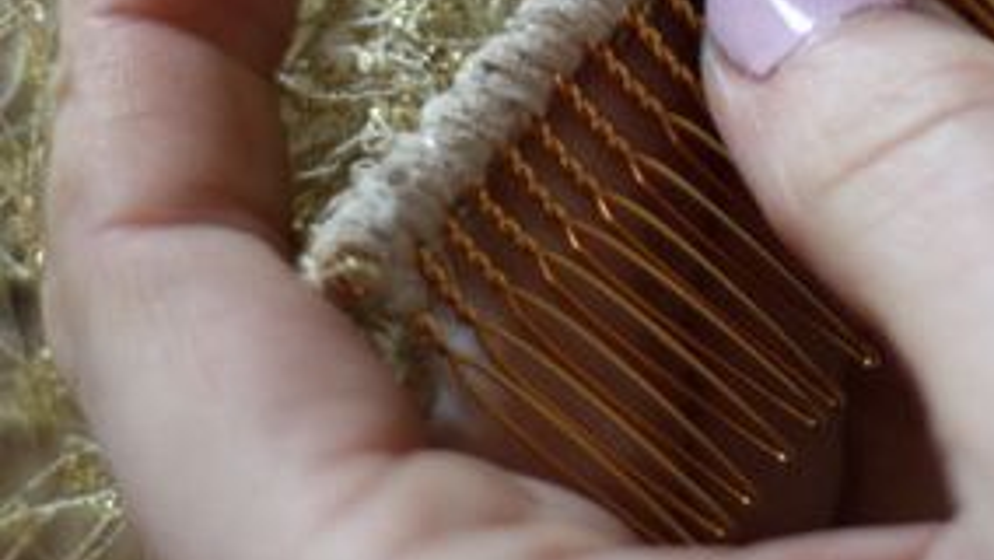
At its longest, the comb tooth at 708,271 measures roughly 0.030 metres.
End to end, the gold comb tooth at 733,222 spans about 0.029 metres.
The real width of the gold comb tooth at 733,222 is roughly 0.003 metres.
